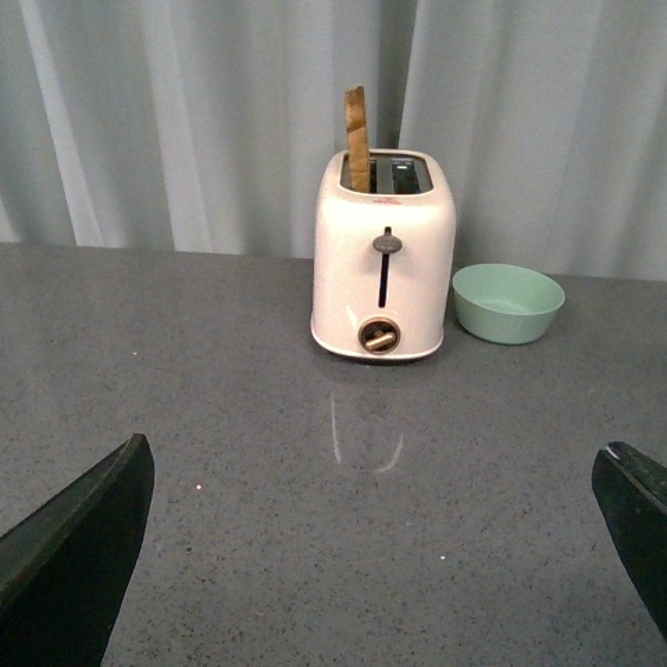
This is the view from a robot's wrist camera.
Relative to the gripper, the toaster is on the right.
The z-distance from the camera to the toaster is 461 millimetres.
